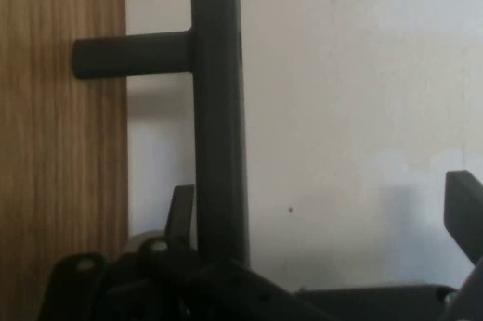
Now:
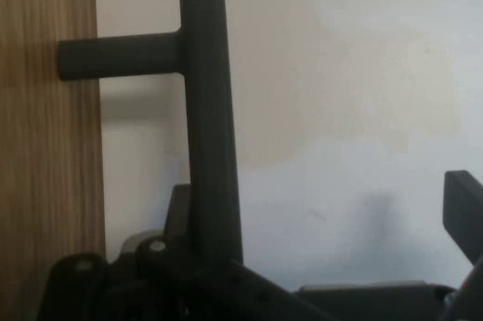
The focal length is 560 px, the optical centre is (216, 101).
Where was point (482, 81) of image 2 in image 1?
out of view
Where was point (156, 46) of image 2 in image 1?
moved
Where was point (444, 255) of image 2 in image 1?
out of view
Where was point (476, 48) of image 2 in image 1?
out of view
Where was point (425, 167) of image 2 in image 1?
out of view
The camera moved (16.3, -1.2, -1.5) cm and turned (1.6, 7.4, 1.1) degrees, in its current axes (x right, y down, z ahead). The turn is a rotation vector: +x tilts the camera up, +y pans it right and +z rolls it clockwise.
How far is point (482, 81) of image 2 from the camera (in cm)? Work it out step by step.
Match in image 1: out of view, so can't triangulate
Depth ≈ 24.1 cm
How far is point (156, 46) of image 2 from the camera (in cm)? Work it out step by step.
Match in image 1: it moved, so can't triangulate
Depth ≈ 16.2 cm
